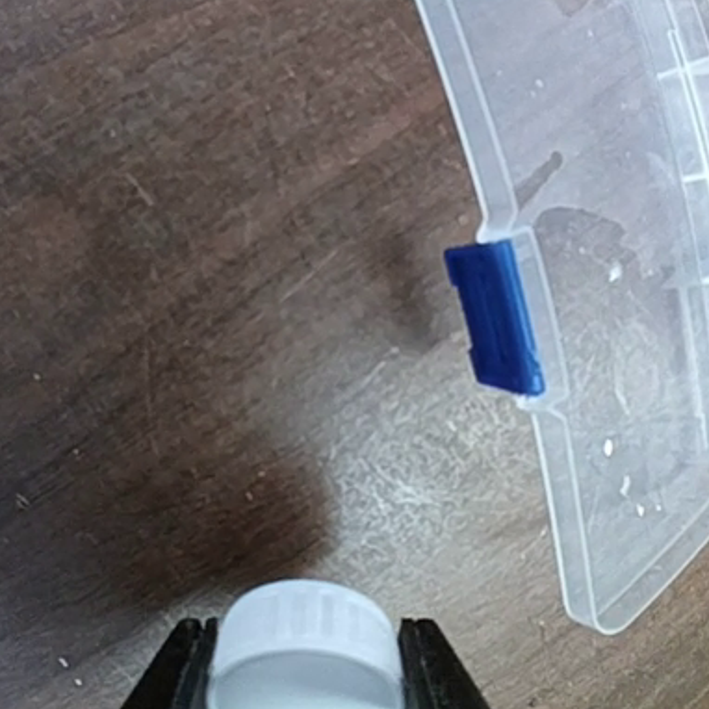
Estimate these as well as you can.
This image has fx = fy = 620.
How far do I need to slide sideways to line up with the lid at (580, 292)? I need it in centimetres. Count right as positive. 5.8
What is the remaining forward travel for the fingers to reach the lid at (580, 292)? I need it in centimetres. 5.3
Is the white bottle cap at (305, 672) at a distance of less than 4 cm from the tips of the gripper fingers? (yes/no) Yes
